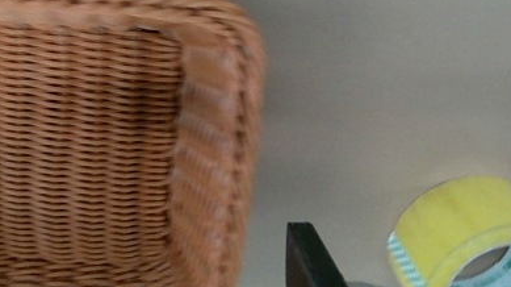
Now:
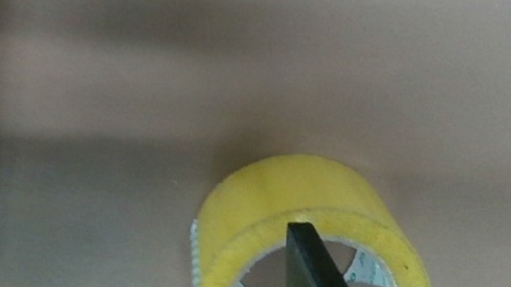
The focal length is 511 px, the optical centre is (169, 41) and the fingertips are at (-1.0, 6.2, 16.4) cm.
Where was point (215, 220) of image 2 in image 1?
[422, 236]
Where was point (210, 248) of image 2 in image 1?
[427, 259]
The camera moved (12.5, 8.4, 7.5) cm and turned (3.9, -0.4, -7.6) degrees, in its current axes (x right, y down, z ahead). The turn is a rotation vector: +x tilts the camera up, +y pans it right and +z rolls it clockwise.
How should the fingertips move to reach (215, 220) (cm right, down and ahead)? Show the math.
Match in image 1: (422, 236)
Lens distortion: small
With the camera's turn undone = (422, 236) rotated by (-3.9, 0.4, 7.6) degrees = (403, 311)
Parallax in x = 403 - 215 = 188 px
Pixels from centre = 403 - 169 = 234 px
Depth = (focal length * move right - pixels from centre * move ahead) / parallax = (511 * 12.5 - 234 * 7.5) / 188 = (6387.5 - 1755) / 188 = 4632.5 / 188 = 24.6 cm
Right of the camera = (x - centre x) * depth / focal length = (215 - 169) * 24.6 / 511 = 2.2 cm
Down from the camera = (y - centre y) * depth / focal length = (220 - 41) * 24.6 / 511 = 8.6 cm
From the fingertips = (right, down, depth) - fingertips = (2.2, 8.6, 24.6) - (-1.0, 6.2, 16.4) = (3.2, 2.4, 8.2) cm
If I closed now, would that point be between the fingertips? no
